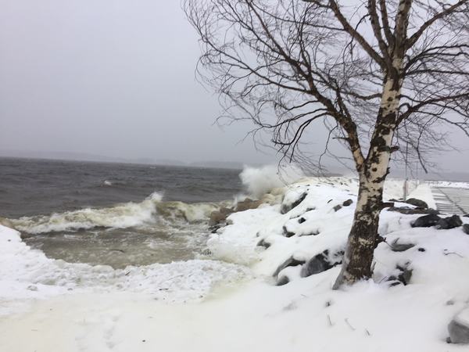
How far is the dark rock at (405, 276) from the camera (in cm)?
382.2
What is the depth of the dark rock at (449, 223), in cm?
463.3
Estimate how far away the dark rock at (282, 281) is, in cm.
554.7
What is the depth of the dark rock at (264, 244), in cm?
849.2
